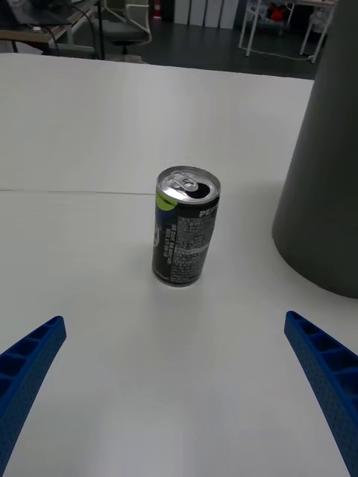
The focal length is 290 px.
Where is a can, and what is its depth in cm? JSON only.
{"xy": [186, 226], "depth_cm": 23.3}
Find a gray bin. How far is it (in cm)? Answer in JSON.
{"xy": [325, 171], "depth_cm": 24.7}
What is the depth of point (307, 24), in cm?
450.5
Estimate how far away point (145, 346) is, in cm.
24.4
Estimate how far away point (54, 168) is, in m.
0.418
